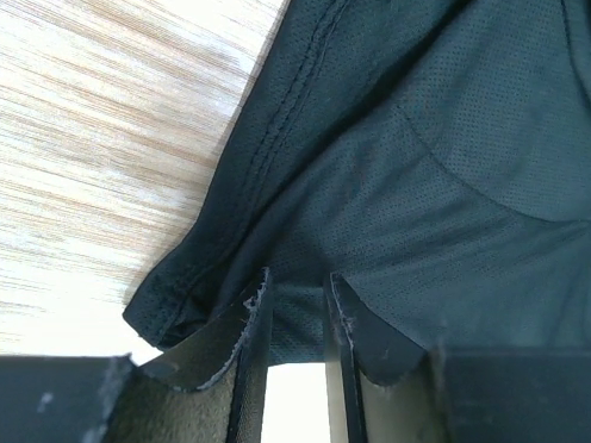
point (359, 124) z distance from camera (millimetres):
135
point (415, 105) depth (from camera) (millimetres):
137
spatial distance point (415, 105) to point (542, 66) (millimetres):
49
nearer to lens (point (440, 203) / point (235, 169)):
point (235, 169)
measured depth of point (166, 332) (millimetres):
144
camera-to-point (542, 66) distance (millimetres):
149
